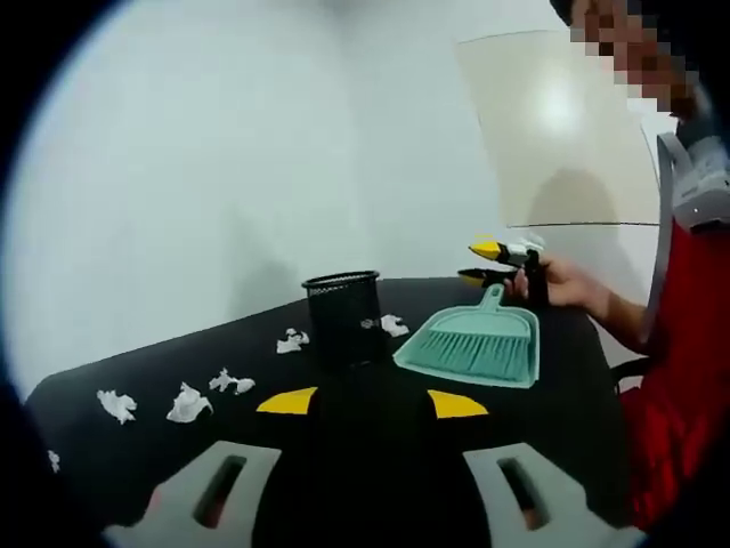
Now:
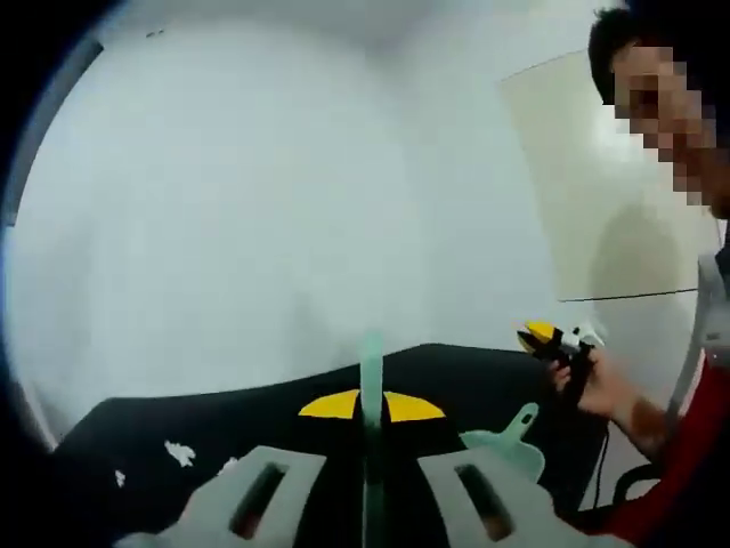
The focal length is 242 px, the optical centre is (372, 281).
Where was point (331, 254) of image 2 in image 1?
[274, 181]
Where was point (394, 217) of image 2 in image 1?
[335, 153]
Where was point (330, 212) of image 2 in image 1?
[275, 141]
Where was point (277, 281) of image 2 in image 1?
[219, 206]
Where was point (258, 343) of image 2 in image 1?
[197, 276]
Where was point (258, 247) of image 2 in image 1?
[201, 170]
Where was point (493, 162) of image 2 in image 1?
[439, 106]
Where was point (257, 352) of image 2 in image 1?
[196, 287]
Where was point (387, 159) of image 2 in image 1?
[332, 101]
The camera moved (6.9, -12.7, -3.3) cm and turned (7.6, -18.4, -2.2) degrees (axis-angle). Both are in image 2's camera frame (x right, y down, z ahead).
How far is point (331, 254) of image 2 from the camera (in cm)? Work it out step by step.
Match in image 1: (274, 181)
Lens distortion: too large to triangulate
Depth ≈ 75.7 cm
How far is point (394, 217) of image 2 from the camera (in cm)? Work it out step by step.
Match in image 1: (335, 153)
Lens distortion: too large to triangulate
Depth ≈ 91.4 cm
